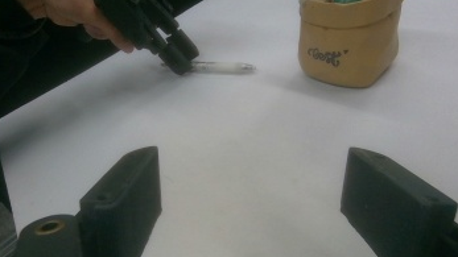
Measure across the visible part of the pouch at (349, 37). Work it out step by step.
Physical size ~ 7.8 cm
Edge pixels: (300, 37), (397, 37)
Size in the image = 397 - 300 = 97 px
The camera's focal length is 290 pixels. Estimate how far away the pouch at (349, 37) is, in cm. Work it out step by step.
Distance = focal length * physical size / size in the image = 290 * 7.8 / 97 = 23.3 cm
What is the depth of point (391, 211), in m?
0.076
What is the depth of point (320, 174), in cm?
20.3
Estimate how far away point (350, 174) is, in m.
0.096
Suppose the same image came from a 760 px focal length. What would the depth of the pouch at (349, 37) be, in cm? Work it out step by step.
Distance = focal length * physical size / size in the image = 760 * 7.8 / 97 = 61.1 cm
